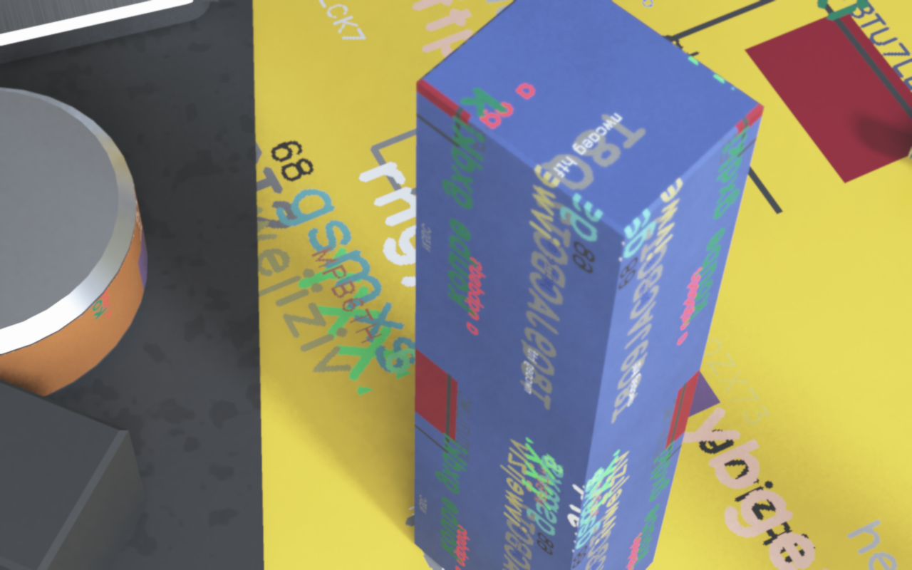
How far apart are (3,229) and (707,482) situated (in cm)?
19.1

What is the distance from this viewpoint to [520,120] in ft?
1.12

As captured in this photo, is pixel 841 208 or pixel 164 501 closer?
pixel 164 501

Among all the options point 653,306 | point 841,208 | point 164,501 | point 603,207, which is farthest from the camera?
point 841,208

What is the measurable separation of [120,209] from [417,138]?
0.568 feet

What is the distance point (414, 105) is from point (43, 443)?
6.52 inches

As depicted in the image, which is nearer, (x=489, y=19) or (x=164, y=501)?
(x=164, y=501)

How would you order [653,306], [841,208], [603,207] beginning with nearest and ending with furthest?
[603,207]
[653,306]
[841,208]

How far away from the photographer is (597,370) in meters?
0.37

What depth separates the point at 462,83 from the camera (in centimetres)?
34.4

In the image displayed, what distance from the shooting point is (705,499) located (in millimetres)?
512

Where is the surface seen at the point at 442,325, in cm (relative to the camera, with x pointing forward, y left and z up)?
(40.4, 0.3, -0.8)

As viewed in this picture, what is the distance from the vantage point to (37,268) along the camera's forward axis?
50.2 centimetres

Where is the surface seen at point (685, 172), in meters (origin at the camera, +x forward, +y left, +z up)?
(0.335, -0.038, 0.019)

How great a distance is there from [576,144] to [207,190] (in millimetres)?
238

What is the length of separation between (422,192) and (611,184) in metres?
0.05

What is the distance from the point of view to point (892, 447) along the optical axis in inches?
20.51

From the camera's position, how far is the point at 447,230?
37.4cm

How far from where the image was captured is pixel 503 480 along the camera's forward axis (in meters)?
0.43

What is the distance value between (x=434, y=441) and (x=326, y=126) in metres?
0.15

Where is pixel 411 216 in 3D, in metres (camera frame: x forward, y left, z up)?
(0.557, 0.012, 0.019)

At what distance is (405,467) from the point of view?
51.5 cm

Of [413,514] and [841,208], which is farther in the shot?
[841,208]
